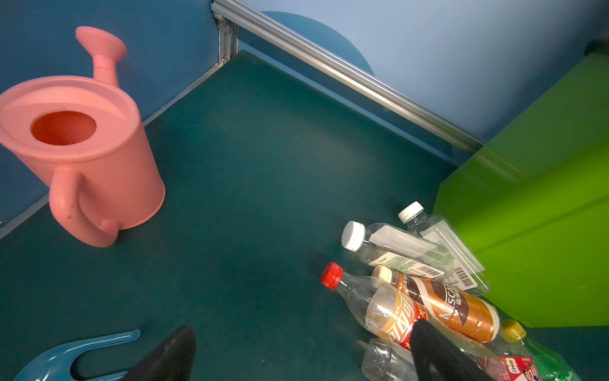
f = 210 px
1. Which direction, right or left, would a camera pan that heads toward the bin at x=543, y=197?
right
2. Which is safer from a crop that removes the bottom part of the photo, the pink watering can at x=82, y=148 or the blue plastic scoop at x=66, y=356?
the pink watering can
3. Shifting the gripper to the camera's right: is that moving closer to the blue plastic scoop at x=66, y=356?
no
